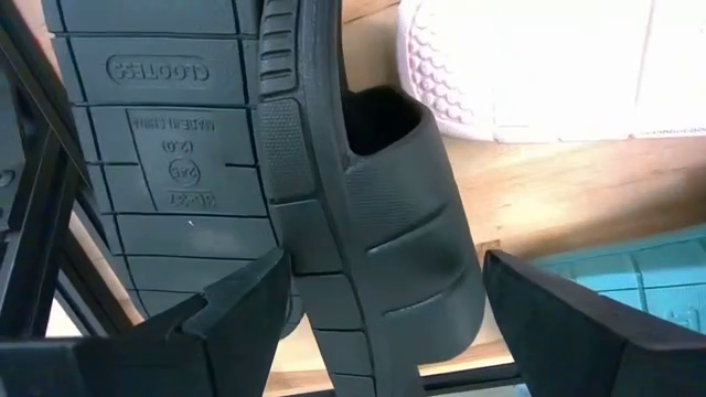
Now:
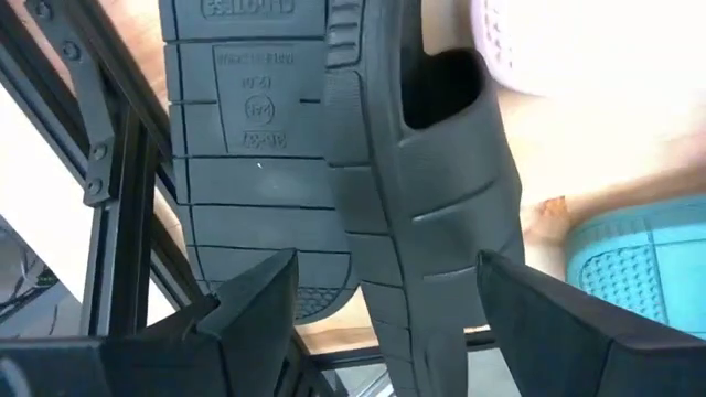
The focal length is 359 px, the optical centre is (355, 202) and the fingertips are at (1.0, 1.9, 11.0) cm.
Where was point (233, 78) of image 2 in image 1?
[152, 142]
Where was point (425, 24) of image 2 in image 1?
[348, 65]
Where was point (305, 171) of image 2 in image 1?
[237, 227]
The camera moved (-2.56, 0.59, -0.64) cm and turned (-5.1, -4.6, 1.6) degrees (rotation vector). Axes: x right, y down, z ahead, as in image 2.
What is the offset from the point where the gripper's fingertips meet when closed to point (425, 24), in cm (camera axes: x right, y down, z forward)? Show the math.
Same point in image 1: (348, 65)
Lens distortion: small
With the camera's turn undone = (348, 65) rotated by (5.1, 4.6, -1.6) degrees = (373, 27)
Parallax in x = 373 - 425 = -52 px
Pixels from centre = 373 - 355 = 18 px
Depth = (focal length · move right - pixels from centre · move ahead) / parallax = (359 · (-2.56) - 18 · (-0.64)) / (-52) = (-919.04 - (-11.52)) / (-52) = -907.52 / (-52) = 17.5 cm
Right of the camera = (x - centre x) · depth / focal length = (425 - 355) · 17.5 / 359 = 3.4 cm
Down from the camera = (y - centre y) · depth / focal length = (24 - 202) · 17.5 / 359 = -8.7 cm
From the fingertips = (right, down, depth) - fingertips = (3.4, -8.7, 17.5) - (1.0, 1.9, 11.0) = (2.4, -10.6, 6.5) cm
Between the fingers? no
